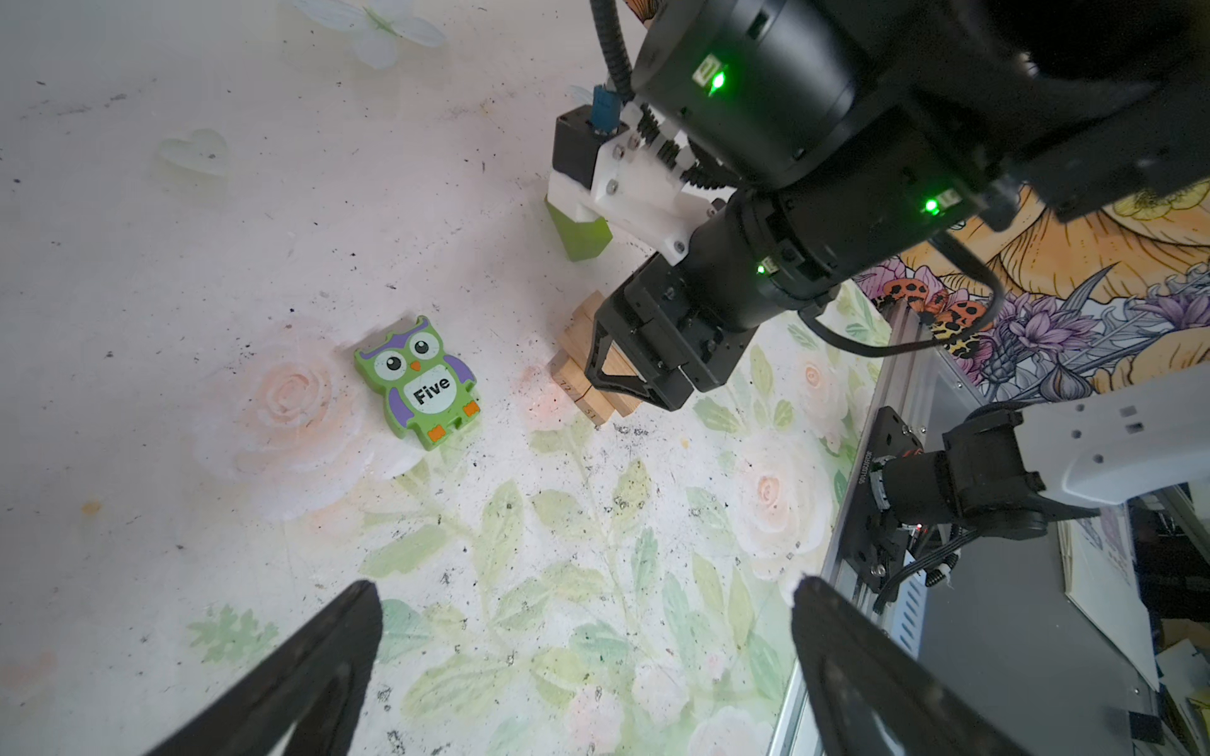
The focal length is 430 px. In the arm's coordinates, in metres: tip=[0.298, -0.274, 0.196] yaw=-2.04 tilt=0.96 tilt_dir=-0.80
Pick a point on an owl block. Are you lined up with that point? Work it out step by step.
Owl block: pixel (422, 382)
Going straight down, the gripper lands at: (452, 586)
Error right in the image ≈ -0.034 m
Error up in the image ≈ 0.106 m
Image right, in the arm's axes = (cos(yaw), sin(yaw)) = (cos(-2.04), sin(-2.04)) = (-0.452, -0.892)
Image up, in the arm's axes = (-sin(yaw), cos(yaw)) = (0.892, -0.452)
Move = error right × image right + error up × image up = -0.034 × (-0.452, -0.892) + 0.106 × (0.892, -0.452) = (0.110, -0.018) m
New position = tip + move = (0.298, -0.274) + (0.110, -0.018) = (0.408, -0.292) m
Length of the move = √(0.110² + (-0.018)²) = 0.111 m
Lined up (within 0.02 m)? 0.111 ≥ 0.02, so no
